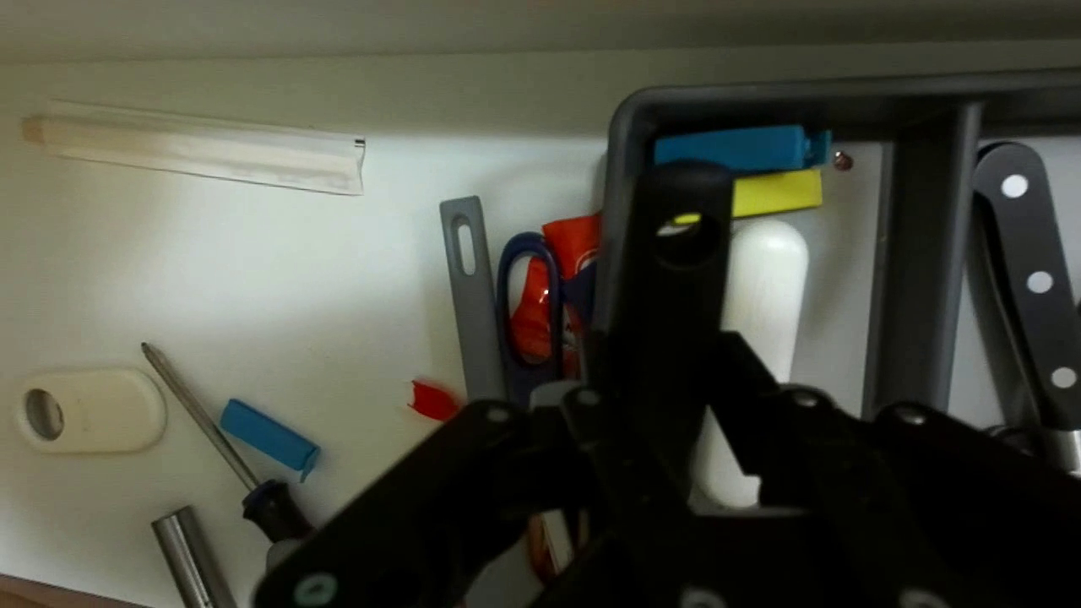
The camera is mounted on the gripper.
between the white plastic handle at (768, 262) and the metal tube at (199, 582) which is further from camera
I'd go with the metal tube.
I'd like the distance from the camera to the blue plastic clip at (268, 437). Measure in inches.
Approximately 13 inches.
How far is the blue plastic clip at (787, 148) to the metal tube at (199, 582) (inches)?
Approximately 14 inches.
